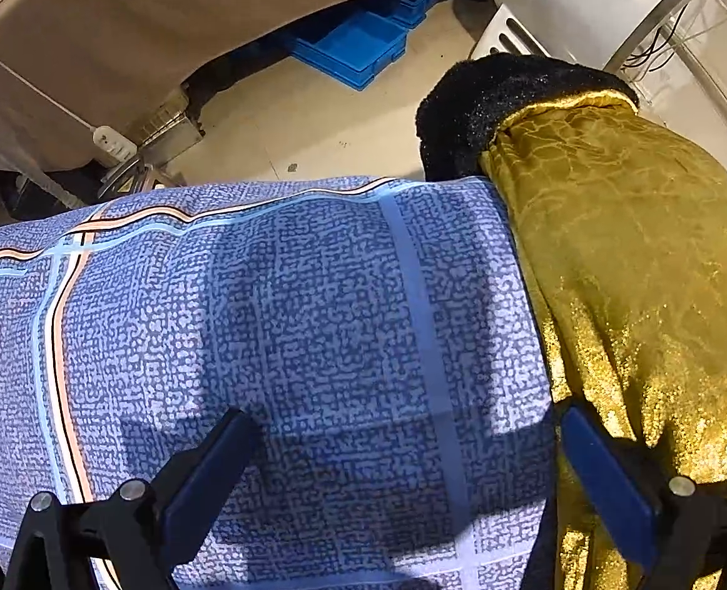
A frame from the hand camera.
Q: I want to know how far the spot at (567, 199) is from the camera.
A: Depth: 10.9 cm.
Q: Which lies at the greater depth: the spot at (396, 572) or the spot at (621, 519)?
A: That's the spot at (396, 572).
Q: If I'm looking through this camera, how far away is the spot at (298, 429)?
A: Roughly 10.9 cm.
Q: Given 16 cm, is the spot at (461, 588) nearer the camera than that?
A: yes
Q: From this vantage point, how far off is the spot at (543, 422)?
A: Its depth is about 10.5 cm.
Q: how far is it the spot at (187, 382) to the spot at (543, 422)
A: Roughly 11.3 cm.
